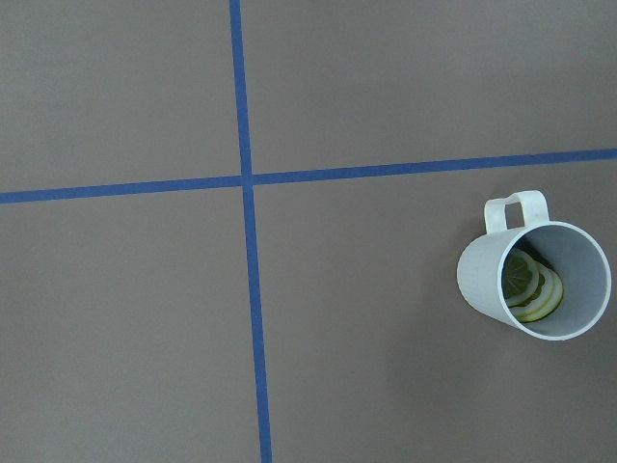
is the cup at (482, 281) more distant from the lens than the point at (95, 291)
no
